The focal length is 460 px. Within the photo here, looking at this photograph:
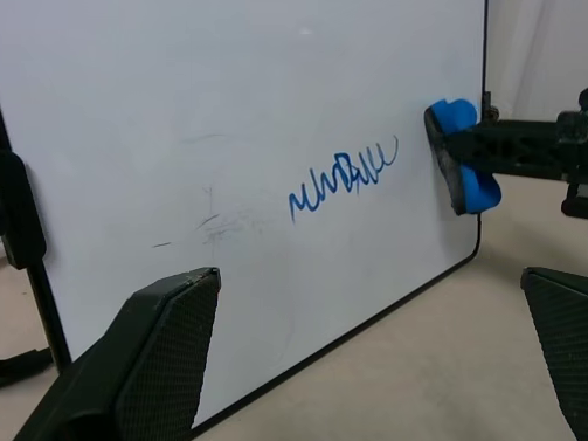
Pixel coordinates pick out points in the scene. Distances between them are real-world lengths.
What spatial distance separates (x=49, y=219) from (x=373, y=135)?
148 millimetres

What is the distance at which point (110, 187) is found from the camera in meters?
0.156

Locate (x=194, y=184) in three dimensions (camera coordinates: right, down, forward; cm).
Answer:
(-3.6, -1.3, 17.4)

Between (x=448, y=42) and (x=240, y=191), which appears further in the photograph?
(x=448, y=42)

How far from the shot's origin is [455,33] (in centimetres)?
25.8

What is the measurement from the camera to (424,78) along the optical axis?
248 mm

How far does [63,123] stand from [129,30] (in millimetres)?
36

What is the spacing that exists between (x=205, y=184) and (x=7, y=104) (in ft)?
0.215

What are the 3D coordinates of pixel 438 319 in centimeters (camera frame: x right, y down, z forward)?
(8.4, 5.8, 26.1)

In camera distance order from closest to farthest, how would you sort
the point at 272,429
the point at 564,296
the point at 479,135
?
the point at 564,296
the point at 272,429
the point at 479,135

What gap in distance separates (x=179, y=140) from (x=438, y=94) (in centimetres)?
15.7

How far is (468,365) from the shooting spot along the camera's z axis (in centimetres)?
22.8

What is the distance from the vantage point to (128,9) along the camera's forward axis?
15.1 cm

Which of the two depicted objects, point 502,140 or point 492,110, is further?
point 492,110

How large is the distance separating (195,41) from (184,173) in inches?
1.82

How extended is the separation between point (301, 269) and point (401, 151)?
0.087m

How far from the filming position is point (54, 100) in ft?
0.466

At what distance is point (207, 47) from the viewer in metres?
0.169

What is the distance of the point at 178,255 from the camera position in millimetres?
173

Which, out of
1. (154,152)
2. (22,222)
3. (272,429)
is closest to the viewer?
(22,222)

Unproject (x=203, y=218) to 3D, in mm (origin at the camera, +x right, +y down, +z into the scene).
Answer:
(-34, -1, 178)

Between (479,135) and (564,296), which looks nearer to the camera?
(564,296)

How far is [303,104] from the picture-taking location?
20.0cm
